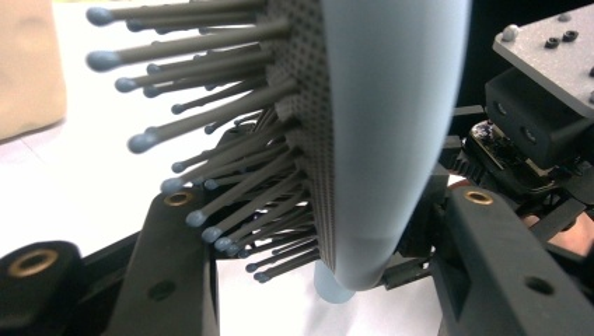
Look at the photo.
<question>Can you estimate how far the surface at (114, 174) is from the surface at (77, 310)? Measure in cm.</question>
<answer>19.0</answer>
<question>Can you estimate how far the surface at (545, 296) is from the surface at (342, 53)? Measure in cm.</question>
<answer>5.4</answer>
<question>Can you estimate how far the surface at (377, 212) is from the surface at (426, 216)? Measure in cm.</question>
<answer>3.2</answer>
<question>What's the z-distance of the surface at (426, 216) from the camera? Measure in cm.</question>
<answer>8.8</answer>
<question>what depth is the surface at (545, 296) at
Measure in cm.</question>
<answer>5.2</answer>
